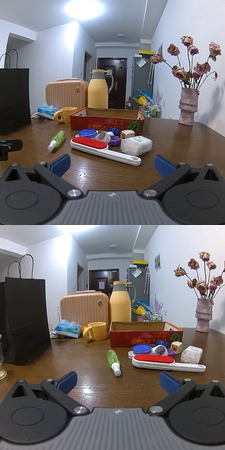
Guess how far the point at 173,299 is from the lens.
=> 1726 mm
Pick the farther one: the open red cardboard box at 146,335 or the white pill jar at 190,354.
=> The open red cardboard box
In this picture, how far from the camera is the point at 64,287?
=> 2697 mm
